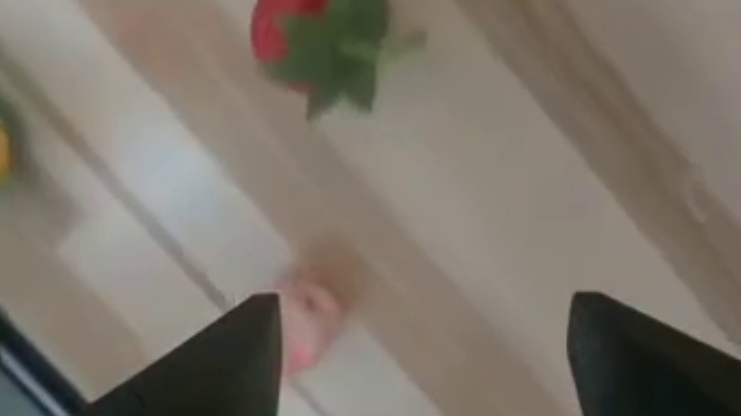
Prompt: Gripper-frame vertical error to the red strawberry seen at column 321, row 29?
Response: Up: 3.4cm.

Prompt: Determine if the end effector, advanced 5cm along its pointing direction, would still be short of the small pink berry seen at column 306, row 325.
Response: Yes.

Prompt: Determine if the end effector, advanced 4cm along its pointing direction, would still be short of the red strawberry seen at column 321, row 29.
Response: Yes.

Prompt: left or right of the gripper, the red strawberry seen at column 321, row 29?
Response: Left.

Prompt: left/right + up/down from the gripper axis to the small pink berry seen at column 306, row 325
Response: Left: 2.9cm and down: 6.5cm.

